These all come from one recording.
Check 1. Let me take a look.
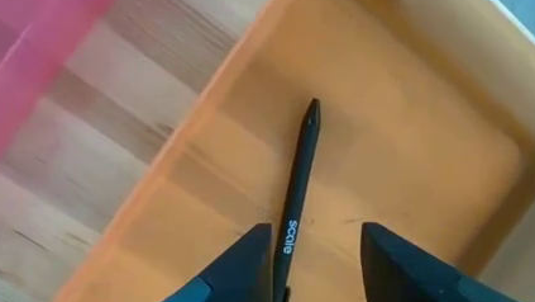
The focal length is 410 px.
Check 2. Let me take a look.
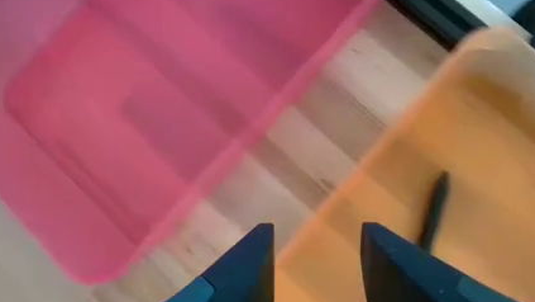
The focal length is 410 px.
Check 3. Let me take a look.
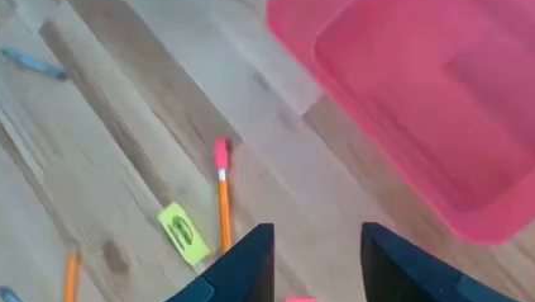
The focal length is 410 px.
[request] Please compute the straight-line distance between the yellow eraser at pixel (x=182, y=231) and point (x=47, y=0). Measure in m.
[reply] 0.268
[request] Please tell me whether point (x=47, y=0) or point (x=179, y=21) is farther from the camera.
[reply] point (x=47, y=0)
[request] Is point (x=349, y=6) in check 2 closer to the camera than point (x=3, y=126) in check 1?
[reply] No.
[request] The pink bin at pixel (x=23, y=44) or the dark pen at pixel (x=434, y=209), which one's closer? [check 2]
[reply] dark pen
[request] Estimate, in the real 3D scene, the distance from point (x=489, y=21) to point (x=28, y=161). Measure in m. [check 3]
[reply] 0.405
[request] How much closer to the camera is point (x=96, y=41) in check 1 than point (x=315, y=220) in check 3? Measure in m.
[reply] 0.090
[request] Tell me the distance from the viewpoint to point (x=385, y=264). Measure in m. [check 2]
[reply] 0.085
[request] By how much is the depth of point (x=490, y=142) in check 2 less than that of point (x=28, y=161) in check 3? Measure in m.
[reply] 0.129
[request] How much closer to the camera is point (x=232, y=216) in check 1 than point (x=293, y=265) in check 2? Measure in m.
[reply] 0.055
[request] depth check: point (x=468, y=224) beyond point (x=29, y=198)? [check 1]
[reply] Yes.
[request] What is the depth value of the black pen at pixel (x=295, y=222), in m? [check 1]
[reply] 0.224
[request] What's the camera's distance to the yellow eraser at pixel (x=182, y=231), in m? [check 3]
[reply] 0.326
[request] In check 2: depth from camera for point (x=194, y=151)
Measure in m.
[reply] 0.294
